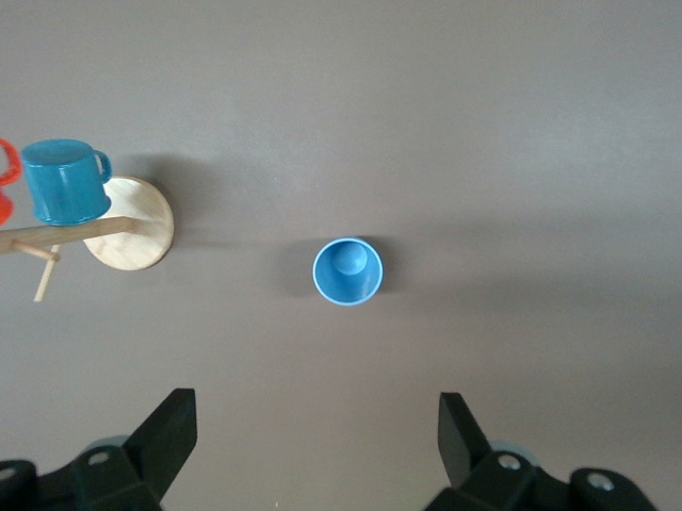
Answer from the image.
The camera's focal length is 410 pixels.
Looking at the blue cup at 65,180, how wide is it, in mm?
87 millimeters
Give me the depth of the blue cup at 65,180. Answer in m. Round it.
0.41 meters
